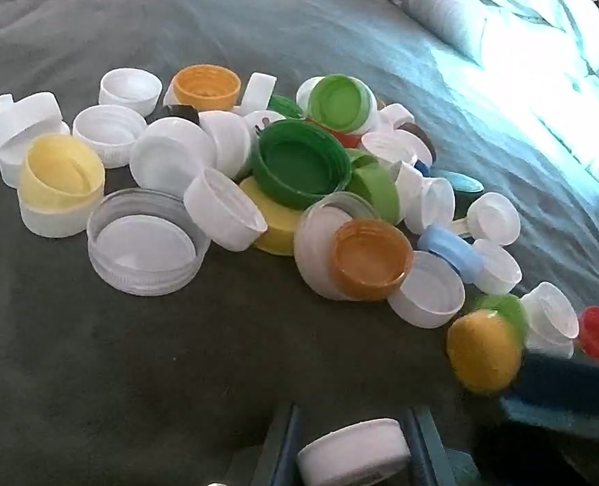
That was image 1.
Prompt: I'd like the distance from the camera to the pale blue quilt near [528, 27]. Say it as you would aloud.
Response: Thirty inches.

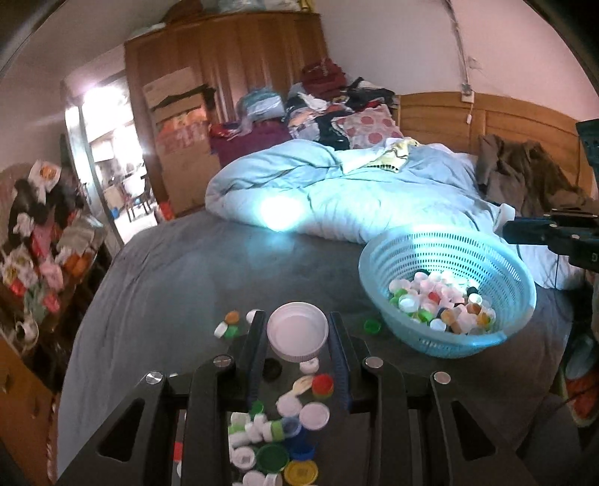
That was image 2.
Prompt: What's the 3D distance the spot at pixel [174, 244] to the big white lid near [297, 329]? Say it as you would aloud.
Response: Thirty-five inches.

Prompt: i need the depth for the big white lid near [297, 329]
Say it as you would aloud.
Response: Four inches.

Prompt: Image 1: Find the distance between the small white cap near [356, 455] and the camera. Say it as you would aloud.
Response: Four inches.

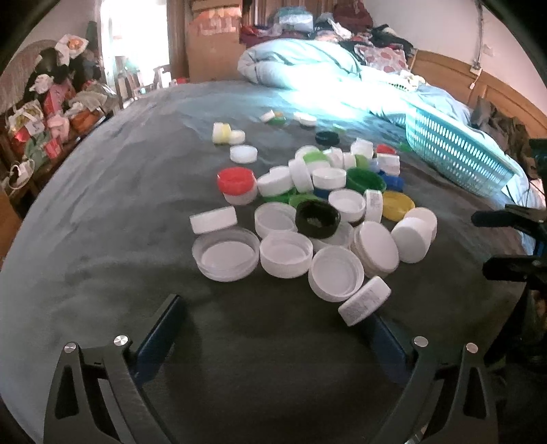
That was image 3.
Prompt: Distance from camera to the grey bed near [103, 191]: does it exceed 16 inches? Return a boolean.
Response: False

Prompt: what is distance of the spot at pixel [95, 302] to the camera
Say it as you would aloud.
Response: Four inches.

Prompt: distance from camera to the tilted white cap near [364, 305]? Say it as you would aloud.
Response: Four inches.

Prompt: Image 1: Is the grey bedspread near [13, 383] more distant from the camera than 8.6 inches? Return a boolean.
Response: False

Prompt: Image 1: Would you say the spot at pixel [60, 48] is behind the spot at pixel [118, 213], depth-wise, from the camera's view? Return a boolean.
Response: True

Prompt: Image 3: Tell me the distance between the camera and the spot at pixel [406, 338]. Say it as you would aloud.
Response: Three inches.

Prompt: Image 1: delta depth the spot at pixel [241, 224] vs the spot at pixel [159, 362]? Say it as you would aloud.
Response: One inch.

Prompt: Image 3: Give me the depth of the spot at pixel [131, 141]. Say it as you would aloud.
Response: Twelve inches.

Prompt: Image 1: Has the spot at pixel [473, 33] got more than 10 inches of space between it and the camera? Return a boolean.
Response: True

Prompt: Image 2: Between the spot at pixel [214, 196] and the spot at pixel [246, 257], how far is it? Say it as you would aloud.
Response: Sixteen inches.

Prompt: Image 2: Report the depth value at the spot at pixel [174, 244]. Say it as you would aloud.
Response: Thirty-three inches.

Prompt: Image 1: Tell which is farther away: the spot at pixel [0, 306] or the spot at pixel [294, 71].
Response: The spot at pixel [294, 71].

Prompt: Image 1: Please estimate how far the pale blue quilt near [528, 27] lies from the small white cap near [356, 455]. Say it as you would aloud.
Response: Thirty-nine inches.

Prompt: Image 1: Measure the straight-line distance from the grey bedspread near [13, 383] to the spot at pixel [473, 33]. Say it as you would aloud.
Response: Thirty inches.

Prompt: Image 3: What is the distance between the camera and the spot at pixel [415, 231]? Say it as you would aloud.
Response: Five inches.

